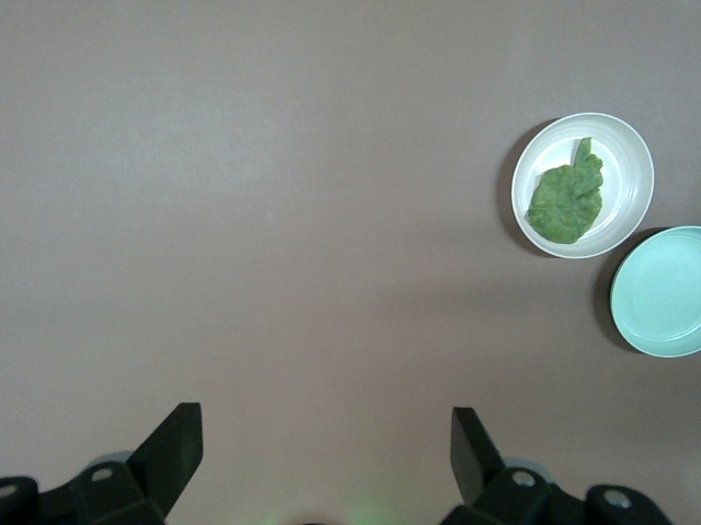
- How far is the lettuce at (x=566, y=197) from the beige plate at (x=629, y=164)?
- Around 9.6 cm.
